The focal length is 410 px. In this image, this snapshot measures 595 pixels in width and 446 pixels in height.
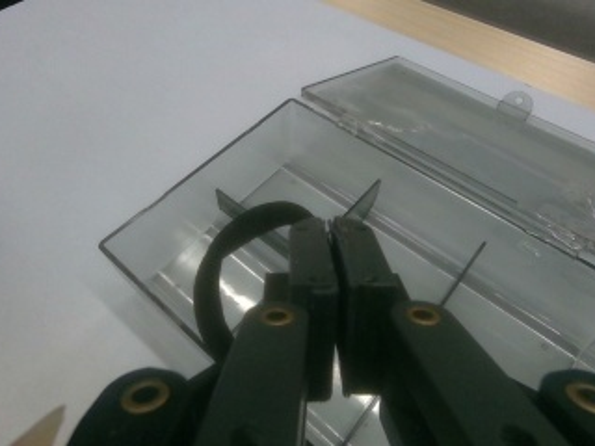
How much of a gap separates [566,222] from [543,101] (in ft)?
0.455

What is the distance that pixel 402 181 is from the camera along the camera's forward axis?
0.665 feet

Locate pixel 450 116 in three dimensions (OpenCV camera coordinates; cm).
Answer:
(10.2, -7.1, 27.0)

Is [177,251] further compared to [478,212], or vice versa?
[177,251]

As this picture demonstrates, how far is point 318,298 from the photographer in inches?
2.91

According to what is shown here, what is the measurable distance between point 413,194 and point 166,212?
0.120 m

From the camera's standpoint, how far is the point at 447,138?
10.23 inches

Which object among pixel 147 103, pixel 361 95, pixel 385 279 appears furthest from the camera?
pixel 147 103

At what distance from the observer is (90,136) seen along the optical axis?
0.266 meters

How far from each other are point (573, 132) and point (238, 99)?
22.4 cm

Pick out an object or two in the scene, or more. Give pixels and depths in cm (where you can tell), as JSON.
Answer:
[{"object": "black band", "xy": [224, 255]}, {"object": "box", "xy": [177, 210], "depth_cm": 18.9}]

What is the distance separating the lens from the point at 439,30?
13.77 inches

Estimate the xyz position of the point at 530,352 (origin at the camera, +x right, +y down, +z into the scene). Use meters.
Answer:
(0.105, 0.058, 0.183)

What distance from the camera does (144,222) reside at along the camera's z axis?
17.5 centimetres

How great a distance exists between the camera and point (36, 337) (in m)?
0.190

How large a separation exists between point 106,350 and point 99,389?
17mm

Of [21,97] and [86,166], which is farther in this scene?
[21,97]

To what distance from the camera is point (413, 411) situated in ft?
0.207
